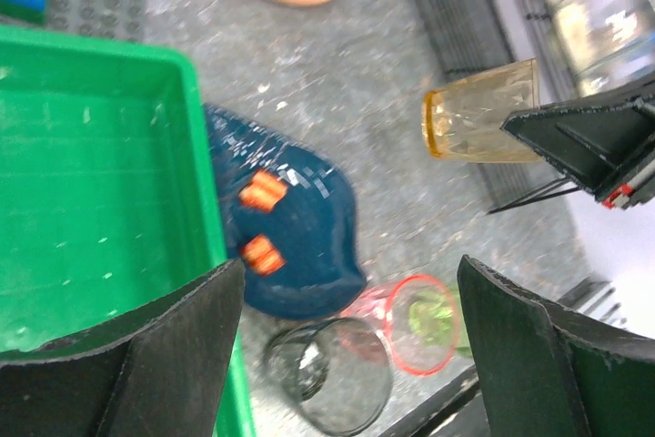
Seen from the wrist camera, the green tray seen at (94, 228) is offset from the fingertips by 194 millimeters to the left.
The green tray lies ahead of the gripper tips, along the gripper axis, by 102 millimeters.
